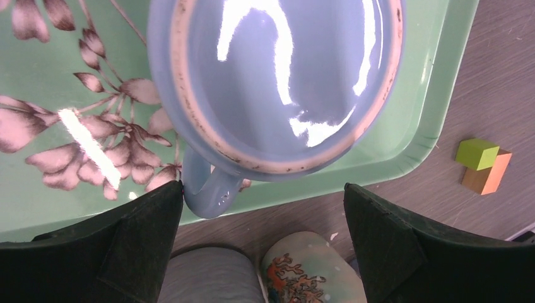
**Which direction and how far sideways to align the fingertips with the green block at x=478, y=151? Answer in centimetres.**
Right: 22.1 cm.

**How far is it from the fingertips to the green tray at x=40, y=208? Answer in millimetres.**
~142 mm.

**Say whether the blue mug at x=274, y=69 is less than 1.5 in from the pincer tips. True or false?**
False.

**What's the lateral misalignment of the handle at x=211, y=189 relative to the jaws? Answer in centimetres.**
Left: 2.4 cm.

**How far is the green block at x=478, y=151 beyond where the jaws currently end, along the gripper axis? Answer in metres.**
~0.098 m.

